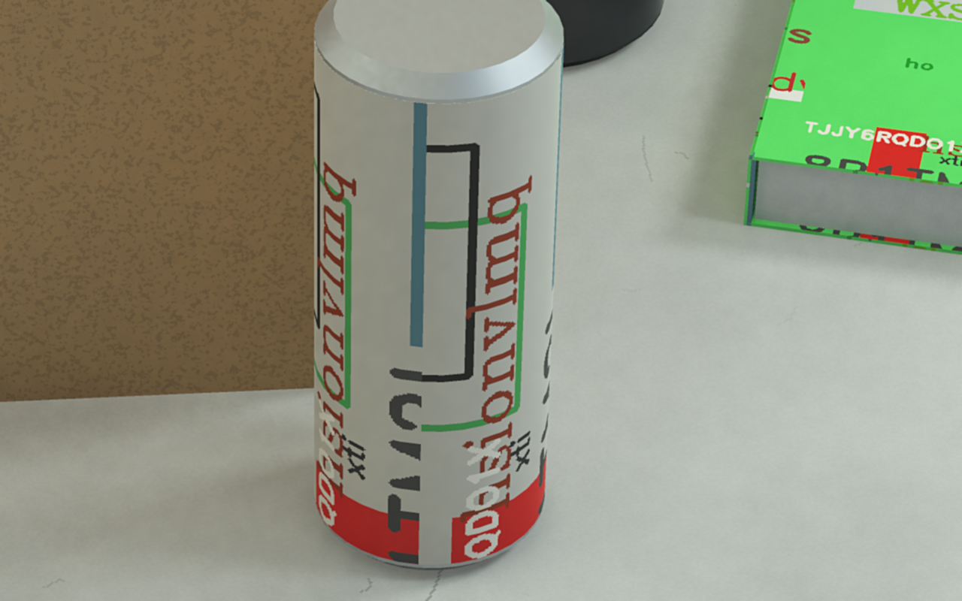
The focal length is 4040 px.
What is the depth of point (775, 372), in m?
0.980
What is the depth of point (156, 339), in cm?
95.7
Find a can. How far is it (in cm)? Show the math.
Position in the image: (434, 273)
Endpoints: (314, 285), (553, 285)
Span in pixels = 553 − 314 = 239 px
Physical span ≈ 5.2 cm
Depth = focal length × physical span ÷ span in pixels = 4040 × 5.2 ÷ 239 = 87.9 cm
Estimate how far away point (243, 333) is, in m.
0.959
